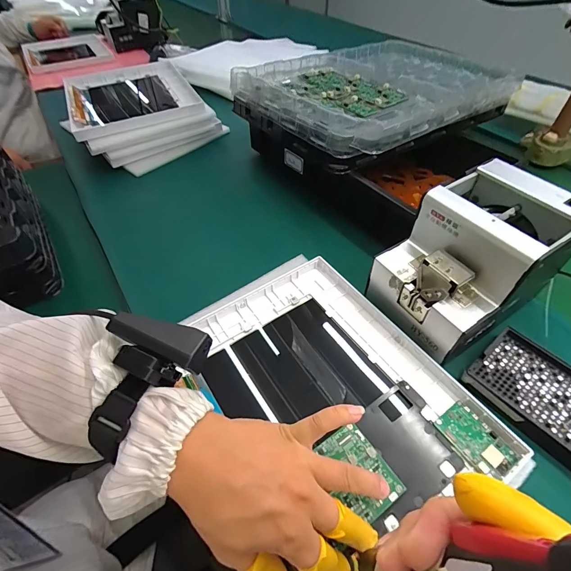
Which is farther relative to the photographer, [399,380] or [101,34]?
[101,34]

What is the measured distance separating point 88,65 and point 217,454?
1.600 m

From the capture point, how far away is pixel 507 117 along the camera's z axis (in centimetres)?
68.7

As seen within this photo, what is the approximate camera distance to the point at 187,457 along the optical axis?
0.208m

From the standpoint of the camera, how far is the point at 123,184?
0.808 meters

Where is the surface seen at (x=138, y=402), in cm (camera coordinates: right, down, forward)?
(-9.8, 7.8, 21.9)

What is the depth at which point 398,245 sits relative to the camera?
0.391 meters

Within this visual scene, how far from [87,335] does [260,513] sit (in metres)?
0.178

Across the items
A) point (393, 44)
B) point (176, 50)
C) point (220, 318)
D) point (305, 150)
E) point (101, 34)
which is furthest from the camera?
point (101, 34)

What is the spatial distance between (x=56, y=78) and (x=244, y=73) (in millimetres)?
1162

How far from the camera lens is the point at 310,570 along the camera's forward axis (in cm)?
21.0

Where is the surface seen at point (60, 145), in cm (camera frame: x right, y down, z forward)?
(-70.1, -43.7, 102.5)

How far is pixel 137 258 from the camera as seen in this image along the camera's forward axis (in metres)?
0.993

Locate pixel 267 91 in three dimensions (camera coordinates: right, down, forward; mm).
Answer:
(-30, -326, 551)

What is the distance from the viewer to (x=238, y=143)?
0.755 meters

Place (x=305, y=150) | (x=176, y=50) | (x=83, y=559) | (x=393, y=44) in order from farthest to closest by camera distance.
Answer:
1. (x=176, y=50)
2. (x=393, y=44)
3. (x=305, y=150)
4. (x=83, y=559)

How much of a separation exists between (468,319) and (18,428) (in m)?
0.374

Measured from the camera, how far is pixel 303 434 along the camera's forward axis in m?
0.252

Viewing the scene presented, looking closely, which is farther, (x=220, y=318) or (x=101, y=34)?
(x=101, y=34)

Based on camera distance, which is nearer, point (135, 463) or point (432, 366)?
point (135, 463)

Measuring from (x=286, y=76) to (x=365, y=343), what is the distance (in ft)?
1.874

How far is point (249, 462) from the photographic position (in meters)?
0.216

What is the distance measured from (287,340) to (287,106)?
3.169 ft
